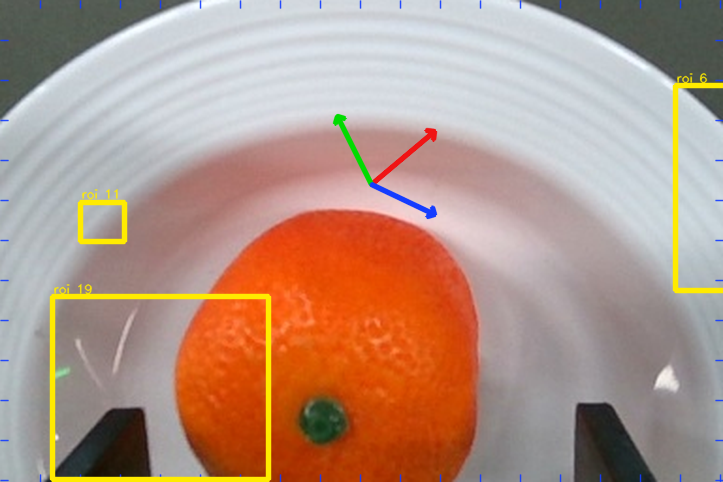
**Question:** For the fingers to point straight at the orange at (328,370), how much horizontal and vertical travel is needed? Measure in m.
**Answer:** 0.004 metres to the left, then 0.032 metres up

